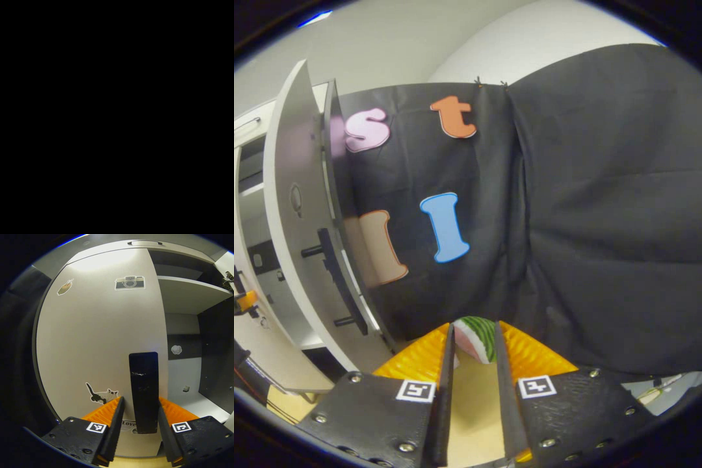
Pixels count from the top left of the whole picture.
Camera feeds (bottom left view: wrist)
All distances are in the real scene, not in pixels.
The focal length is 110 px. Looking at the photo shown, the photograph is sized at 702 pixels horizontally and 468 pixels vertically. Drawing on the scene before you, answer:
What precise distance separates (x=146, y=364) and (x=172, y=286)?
0.237 m

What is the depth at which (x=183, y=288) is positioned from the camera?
0.178m

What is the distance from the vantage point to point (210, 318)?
246 millimetres

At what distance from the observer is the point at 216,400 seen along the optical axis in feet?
0.666

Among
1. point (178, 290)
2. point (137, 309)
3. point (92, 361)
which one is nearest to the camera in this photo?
point (137, 309)

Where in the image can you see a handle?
(144, 243)

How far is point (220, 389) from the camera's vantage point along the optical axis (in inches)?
7.70

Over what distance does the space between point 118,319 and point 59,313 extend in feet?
0.415

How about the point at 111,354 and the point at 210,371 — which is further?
the point at 210,371

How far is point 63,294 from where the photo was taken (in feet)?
0.564

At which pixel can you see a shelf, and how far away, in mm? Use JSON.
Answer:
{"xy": [191, 293], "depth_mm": 193}

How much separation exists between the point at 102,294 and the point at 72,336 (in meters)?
0.090

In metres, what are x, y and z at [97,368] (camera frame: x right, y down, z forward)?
(-0.029, 0.029, 0.151)

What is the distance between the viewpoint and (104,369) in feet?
0.485

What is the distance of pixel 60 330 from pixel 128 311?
0.419 feet

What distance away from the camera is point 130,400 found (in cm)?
13.9

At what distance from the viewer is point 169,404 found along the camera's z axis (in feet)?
0.316

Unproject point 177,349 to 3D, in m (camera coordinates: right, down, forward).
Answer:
(0.235, -0.009, 0.357)

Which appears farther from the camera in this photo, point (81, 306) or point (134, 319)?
point (81, 306)
